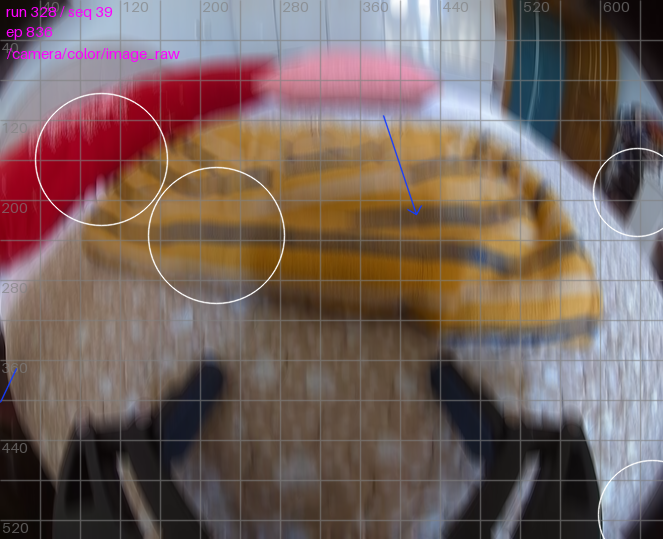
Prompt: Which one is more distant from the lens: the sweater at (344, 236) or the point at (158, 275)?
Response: the point at (158, 275)

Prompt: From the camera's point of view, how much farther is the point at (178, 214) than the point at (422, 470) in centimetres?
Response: 6.4 centimeters

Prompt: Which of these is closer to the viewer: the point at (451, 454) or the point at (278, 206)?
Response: the point at (451, 454)

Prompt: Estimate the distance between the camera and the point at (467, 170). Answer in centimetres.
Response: 12.9 centimeters

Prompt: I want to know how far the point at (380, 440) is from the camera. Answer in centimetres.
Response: 8.1 centimeters

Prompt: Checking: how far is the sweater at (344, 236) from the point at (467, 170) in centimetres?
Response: 9.9 centimeters

